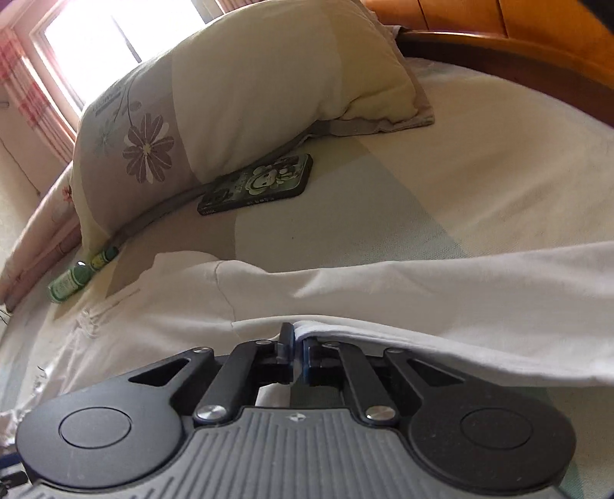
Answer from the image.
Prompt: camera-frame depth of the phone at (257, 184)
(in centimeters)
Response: 34 cm

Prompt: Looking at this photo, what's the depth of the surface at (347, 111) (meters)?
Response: 0.33 m

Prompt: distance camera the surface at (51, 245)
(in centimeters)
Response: 71 cm

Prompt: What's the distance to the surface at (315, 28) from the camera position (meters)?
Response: 0.28 m

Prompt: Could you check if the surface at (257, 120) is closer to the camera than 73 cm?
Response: yes

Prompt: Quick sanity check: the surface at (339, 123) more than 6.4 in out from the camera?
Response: yes

